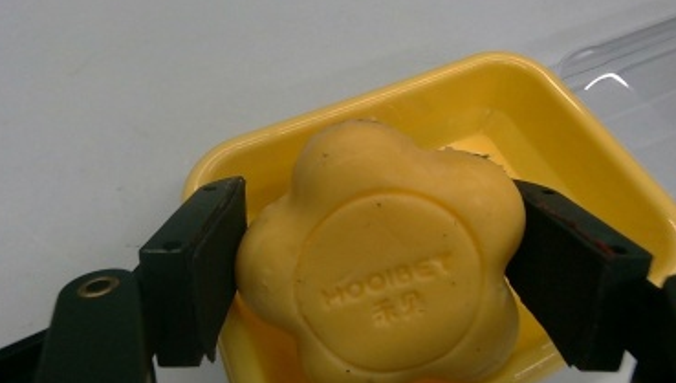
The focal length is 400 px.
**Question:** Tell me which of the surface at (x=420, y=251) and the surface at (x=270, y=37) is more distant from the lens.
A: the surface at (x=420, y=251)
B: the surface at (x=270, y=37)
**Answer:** B

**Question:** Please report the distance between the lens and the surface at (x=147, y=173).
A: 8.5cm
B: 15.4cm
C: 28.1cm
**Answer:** B

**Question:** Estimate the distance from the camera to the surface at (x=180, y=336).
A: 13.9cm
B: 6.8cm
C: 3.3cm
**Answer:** B

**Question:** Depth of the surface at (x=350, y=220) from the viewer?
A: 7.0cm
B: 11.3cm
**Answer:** A

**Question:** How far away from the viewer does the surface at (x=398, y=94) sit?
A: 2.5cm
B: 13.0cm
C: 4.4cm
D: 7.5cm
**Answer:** B

